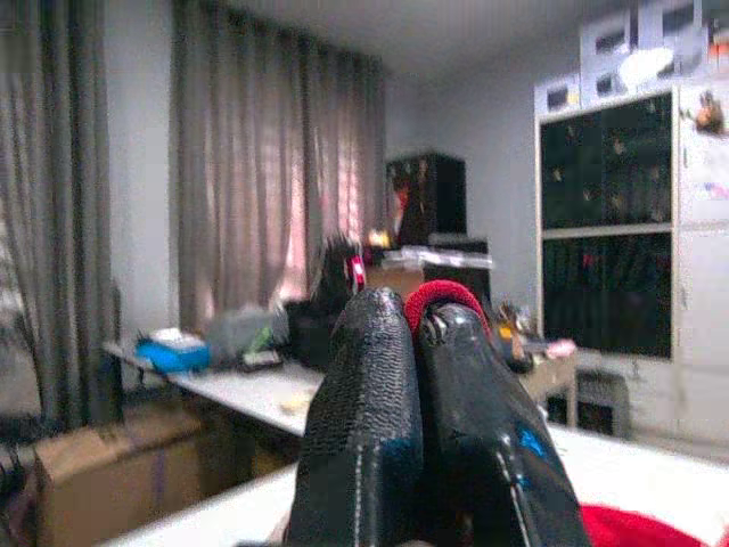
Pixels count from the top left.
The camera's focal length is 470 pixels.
<question>depth of point x=64, y=484
Report lengths in cm. No need to be exact.</question>
<answer>116</answer>
<question>what depth is point x=336, y=368 at
Report lengths in cm. No need to be exact.</question>
<answer>7</answer>
<question>What is the depth value of point x=412, y=310 (cm)? No need to be exact.</question>
<answer>9</answer>
<question>Who's farther from the camera here, point x=441, y=449 or point x=606, y=515?</question>
<answer>point x=606, y=515</answer>
<question>Work out how far point x=623, y=519 is from the camera's viewpoint. Report lengths in cm. No need to be exact.</question>
<answer>56</answer>
<question>What depth does the camera see point x=678, y=525 at (cm)? No need to be exact.</question>
<answer>56</answer>
<question>How far apart are point x=678, y=525 and point x=64, y=484 in real space, point to point (cm)? No need to be exact.</question>
<answer>131</answer>
